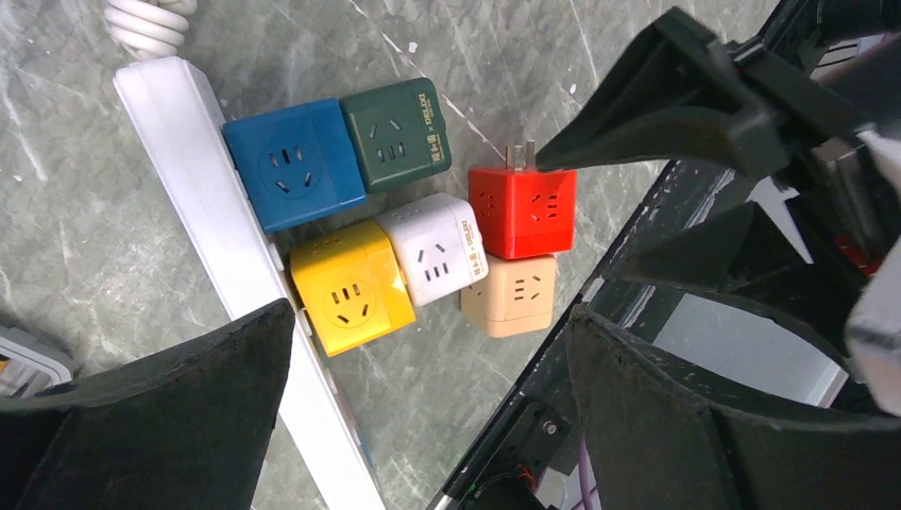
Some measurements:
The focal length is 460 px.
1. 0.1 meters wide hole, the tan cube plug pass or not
yes
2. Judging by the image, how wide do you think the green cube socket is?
My estimate is 0.056 meters.
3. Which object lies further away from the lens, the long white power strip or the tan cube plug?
It's the tan cube plug.
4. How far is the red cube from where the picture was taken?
0.309 meters, roughly.
